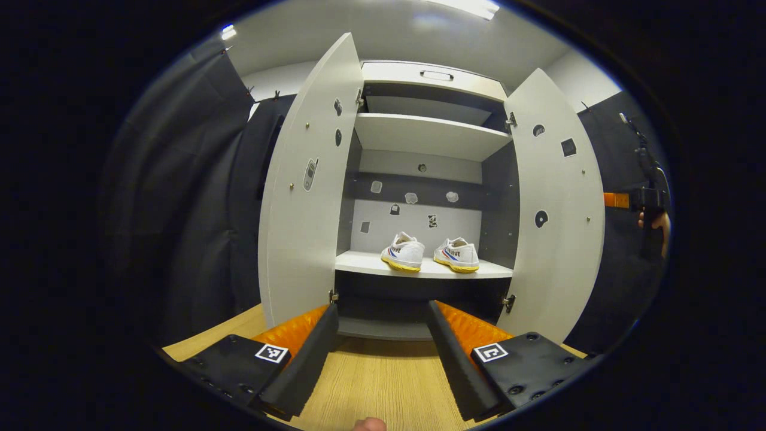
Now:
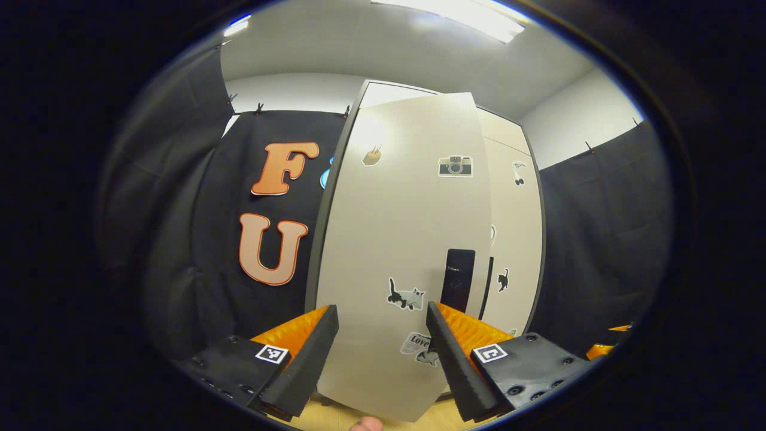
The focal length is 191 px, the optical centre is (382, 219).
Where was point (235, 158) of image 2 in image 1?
[262, 138]
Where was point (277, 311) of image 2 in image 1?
hidden
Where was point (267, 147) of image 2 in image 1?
hidden
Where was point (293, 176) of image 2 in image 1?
hidden
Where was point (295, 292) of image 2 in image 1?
hidden
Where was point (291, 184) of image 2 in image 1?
hidden
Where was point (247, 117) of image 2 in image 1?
[267, 103]
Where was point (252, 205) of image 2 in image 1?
hidden
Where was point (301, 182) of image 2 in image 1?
hidden
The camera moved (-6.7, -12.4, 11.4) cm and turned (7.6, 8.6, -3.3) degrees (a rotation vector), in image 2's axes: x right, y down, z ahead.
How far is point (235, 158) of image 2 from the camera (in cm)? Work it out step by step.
Match in image 1: (262, 138)
Lens distortion: too large to triangulate
Estimated depth ≈ 65.7 cm
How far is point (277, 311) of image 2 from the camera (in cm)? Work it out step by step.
Match in image 1: hidden, so can't triangulate
Estimated depth ≈ 63.7 cm
